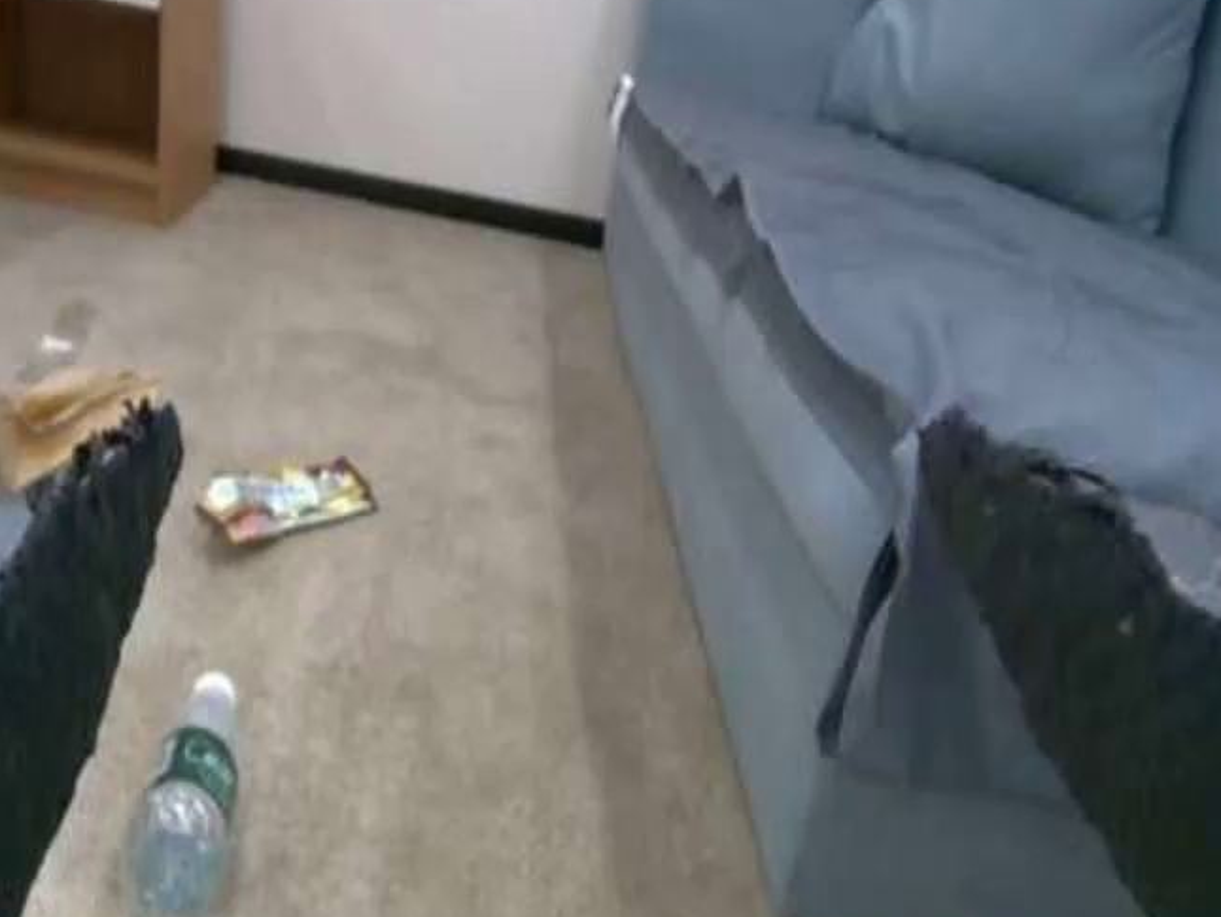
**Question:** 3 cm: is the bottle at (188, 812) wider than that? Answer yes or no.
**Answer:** yes

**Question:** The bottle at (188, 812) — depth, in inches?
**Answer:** Depth: 21.0 in.

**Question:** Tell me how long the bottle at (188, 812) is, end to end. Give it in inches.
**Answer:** It's 6.3 in long.

